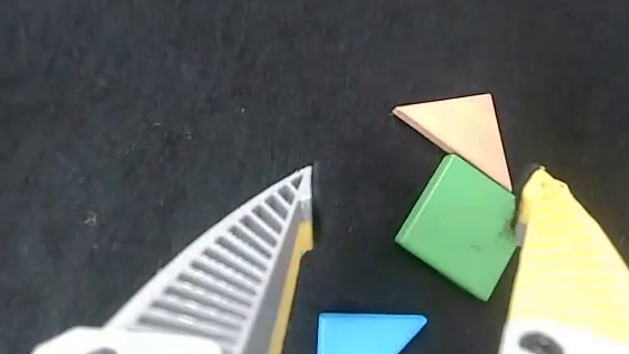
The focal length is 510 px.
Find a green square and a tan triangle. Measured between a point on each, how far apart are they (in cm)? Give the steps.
Green square: at (456, 227), depth ≈ 16.6 cm
Tan triangle: at (461, 124), depth ≈ 17.8 cm
Difference across the image ≈ 3.3 cm
Depth difference = 17.8 − 16.6 = 1.2 cm
Distance = √(difference across the image² + depth difference²) = √(3.3² + 1.2²) = 3.5 cm
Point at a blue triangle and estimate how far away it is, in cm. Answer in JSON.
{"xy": [359, 345], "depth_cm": 15.9}
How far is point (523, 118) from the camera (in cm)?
18.4
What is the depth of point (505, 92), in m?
0.184
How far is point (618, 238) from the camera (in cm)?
18.2
